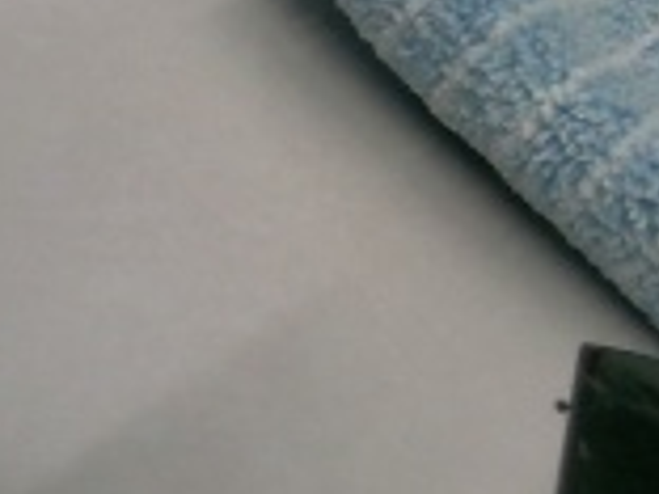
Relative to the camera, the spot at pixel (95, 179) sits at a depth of 6 inches.
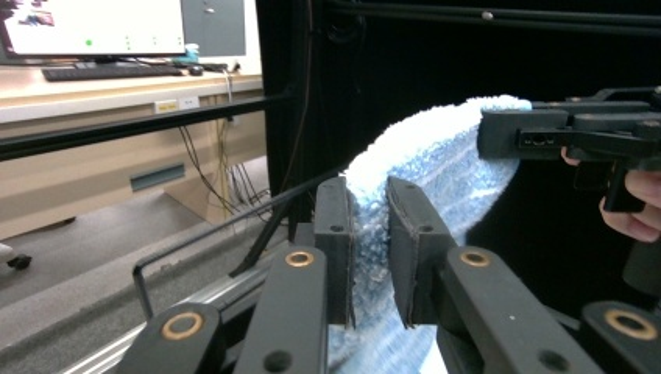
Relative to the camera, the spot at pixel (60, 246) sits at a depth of 58 inches.
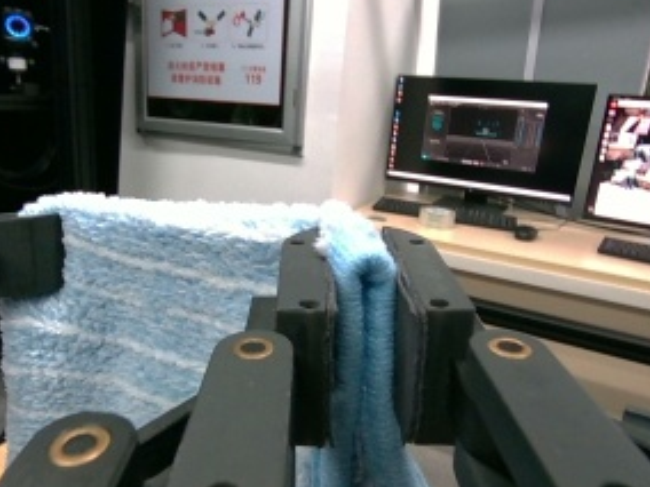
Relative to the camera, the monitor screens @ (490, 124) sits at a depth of 62 inches.
